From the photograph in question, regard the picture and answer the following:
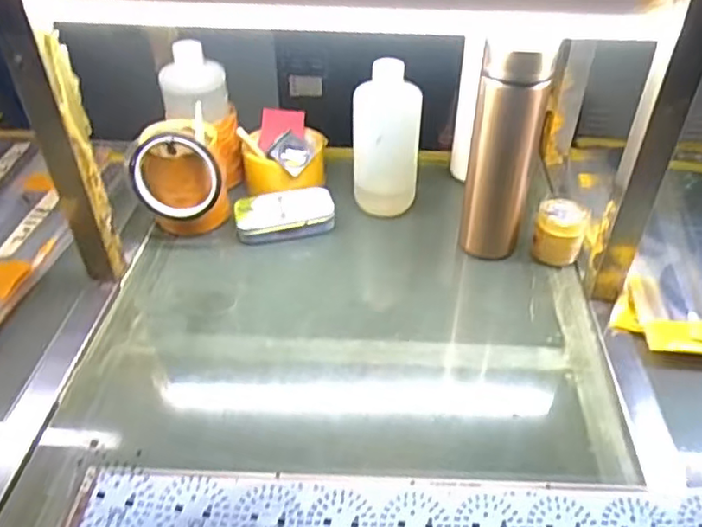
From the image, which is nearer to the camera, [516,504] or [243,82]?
[516,504]

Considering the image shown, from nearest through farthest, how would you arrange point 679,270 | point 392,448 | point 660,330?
point 392,448, point 660,330, point 679,270

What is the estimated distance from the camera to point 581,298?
2.000 feet

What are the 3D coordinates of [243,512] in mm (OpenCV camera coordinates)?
(-76, 177, 425)

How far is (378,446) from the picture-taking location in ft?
1.547

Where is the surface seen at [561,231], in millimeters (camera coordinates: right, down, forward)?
(219, -33, 627)

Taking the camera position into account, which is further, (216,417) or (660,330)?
(660,330)

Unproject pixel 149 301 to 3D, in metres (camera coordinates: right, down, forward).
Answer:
(-0.205, 0.039, 0.619)

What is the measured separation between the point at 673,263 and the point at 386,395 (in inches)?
14.10

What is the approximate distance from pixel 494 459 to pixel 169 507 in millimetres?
244

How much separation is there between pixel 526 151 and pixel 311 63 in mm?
1331

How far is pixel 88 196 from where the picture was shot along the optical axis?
0.561 metres

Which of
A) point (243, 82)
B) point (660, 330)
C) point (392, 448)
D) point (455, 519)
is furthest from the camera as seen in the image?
point (243, 82)

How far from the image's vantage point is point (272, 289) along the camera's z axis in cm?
63.8

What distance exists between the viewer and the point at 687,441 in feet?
1.601

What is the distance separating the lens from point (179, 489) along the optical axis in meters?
0.424

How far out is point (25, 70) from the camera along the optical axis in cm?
47.4

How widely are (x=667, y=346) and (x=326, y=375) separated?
0.313 meters

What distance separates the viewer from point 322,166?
75.3 centimetres

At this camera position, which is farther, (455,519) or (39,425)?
(39,425)

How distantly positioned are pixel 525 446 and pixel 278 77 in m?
1.502

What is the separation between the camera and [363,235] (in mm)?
695

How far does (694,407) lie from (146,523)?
44.4cm
